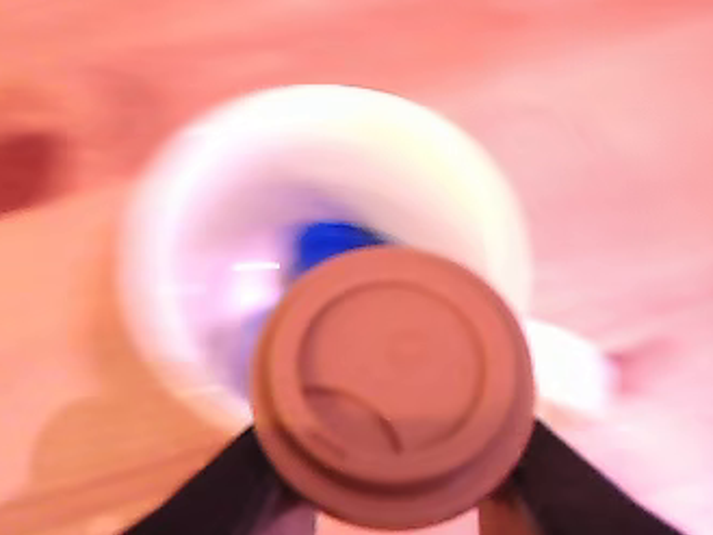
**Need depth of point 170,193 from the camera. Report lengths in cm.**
~22.4cm

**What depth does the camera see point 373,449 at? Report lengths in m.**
~0.093m

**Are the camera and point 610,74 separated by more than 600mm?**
No

